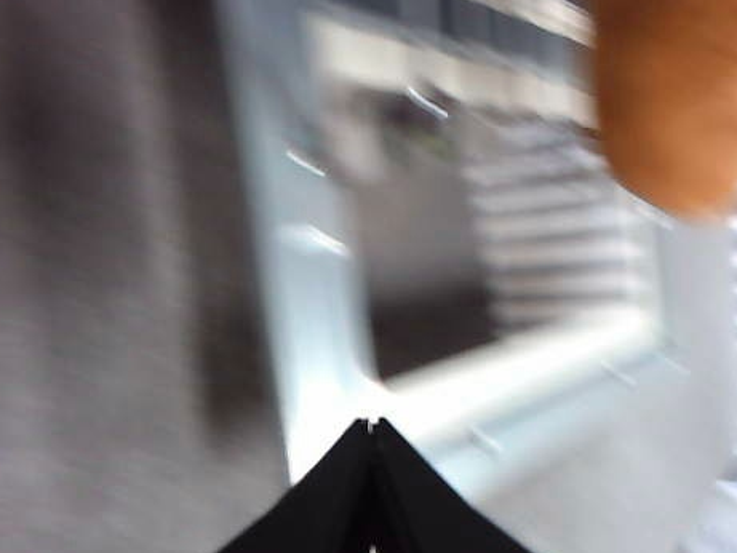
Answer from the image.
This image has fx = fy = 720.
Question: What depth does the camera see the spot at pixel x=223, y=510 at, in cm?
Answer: 22.5 cm

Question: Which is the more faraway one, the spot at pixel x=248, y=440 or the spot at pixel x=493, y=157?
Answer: the spot at pixel x=493, y=157

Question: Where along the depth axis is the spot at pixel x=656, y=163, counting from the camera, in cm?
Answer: 23.8 cm

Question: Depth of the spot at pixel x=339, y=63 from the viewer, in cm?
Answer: 22.8 cm

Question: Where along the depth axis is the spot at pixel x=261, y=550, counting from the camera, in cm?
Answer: 8.5 cm

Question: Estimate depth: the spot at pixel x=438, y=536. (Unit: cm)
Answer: 8.7 cm

